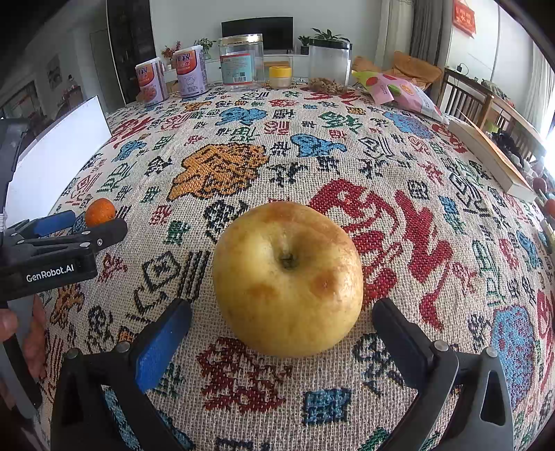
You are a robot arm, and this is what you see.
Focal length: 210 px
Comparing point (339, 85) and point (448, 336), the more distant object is point (339, 85).
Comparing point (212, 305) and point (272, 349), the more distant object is point (212, 305).
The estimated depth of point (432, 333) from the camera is 3.8 inches.
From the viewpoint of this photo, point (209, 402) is 3.1 inches away.
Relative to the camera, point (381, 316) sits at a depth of 3.6 inches.
